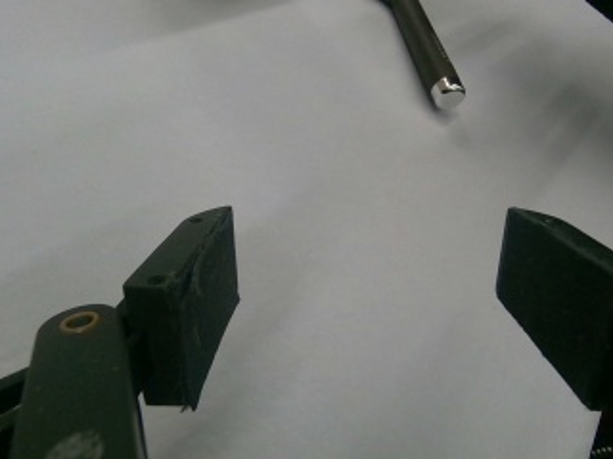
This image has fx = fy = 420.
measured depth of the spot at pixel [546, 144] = 286 mm.
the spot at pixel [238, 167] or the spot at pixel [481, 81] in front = The spot at pixel [238, 167].
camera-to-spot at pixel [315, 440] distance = 144 mm.
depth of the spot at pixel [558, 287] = 83 mm.
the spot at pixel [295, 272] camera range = 173 mm.
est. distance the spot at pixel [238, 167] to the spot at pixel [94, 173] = 57 mm.
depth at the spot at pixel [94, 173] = 165 mm.
